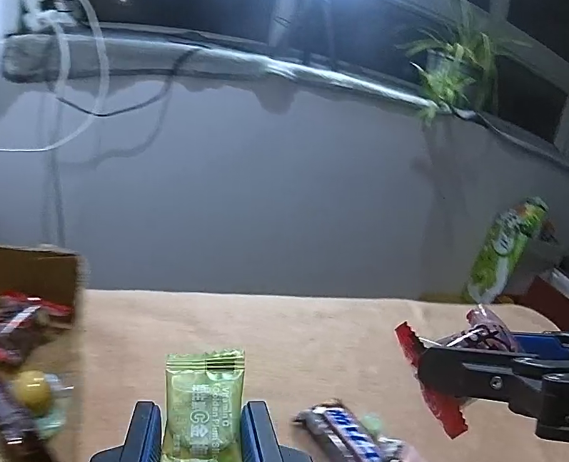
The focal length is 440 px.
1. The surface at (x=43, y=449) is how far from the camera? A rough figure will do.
19 centimeters
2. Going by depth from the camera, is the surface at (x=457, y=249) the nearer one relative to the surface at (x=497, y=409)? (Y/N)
N
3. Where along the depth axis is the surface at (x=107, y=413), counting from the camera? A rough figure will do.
24 centimeters
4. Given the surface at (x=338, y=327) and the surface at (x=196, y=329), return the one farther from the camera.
the surface at (x=338, y=327)
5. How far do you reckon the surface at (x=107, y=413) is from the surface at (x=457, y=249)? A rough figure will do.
95 centimeters
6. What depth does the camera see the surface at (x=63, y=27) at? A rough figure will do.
63 centimeters
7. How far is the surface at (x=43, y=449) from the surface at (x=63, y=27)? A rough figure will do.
69 centimeters
